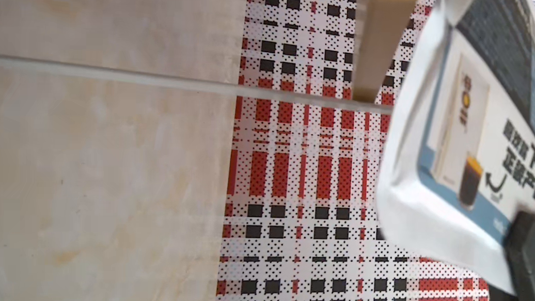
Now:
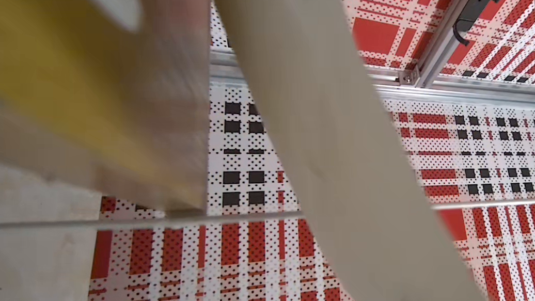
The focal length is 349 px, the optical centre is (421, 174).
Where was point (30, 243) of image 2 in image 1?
[210, 69]
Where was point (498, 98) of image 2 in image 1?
out of view
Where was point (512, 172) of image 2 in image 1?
out of view
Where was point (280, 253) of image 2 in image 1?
[365, 125]
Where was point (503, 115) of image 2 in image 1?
out of view
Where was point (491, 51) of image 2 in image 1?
out of view
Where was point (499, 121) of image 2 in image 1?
out of view
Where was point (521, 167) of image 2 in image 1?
out of view
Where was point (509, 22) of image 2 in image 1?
out of view
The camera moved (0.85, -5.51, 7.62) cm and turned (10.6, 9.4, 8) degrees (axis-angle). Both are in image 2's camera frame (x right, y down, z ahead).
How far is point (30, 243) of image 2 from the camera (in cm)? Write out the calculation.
Match in image 1: (210, 69)
Lens distortion: small, but non-square pixels can throw off triangulation
Depth by eye: about 28.1 cm
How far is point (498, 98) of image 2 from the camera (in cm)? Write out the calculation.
Match in image 1: out of view, so can't triangulate
Depth by eye: about 73.9 cm
